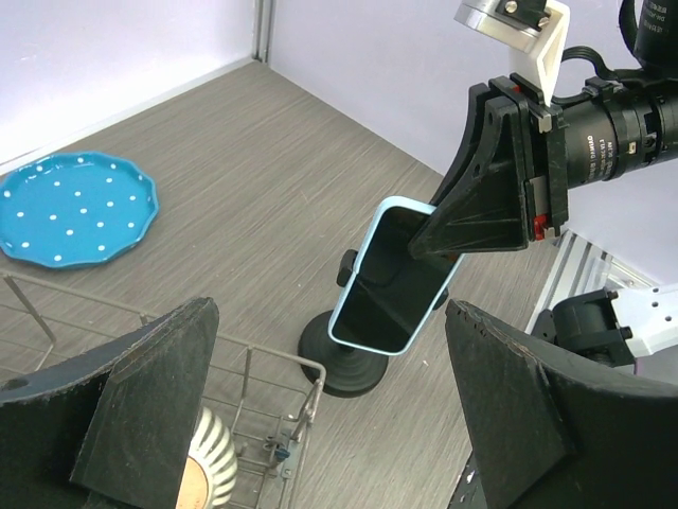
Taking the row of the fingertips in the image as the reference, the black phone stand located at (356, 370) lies below it.
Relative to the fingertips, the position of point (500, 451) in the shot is lower.
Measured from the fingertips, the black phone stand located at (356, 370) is 0.356 m away.
